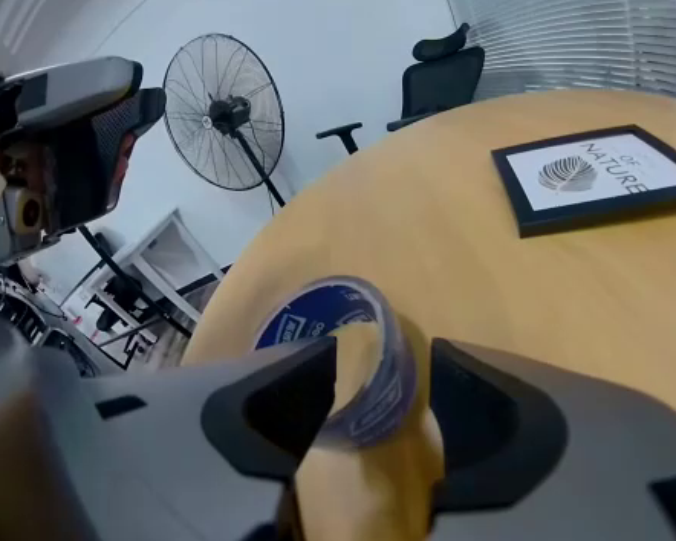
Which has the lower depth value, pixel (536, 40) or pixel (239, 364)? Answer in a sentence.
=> Pixel (239, 364) is nearer the lens.
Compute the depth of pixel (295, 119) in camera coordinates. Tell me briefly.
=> 121.5 cm.
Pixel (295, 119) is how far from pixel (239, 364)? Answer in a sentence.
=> It's about 148.6 cm.
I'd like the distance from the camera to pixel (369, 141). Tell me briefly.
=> Approximately 126.2 cm.
